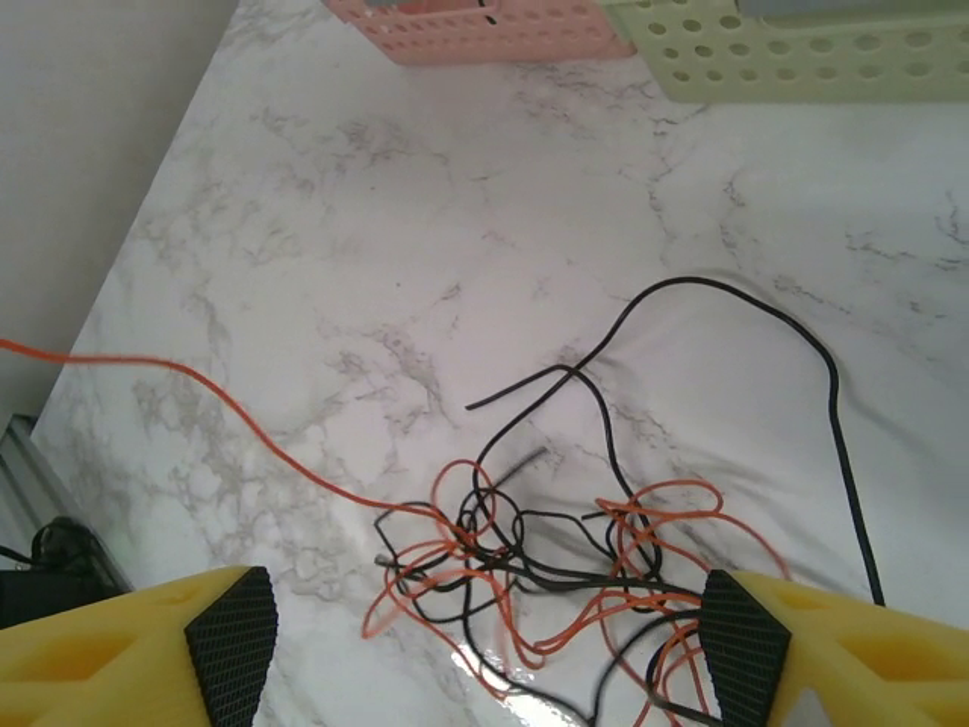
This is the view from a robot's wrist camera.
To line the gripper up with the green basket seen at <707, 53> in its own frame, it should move 8.9 cm to the right and 8.2 cm up.
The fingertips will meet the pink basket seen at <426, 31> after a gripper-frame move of 3.8 cm to the left, 9.9 cm up and 34.1 cm forward.
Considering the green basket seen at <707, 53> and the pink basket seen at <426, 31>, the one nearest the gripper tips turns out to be the green basket.
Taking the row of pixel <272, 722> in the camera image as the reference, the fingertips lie above it.
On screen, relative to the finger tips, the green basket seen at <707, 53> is higher.
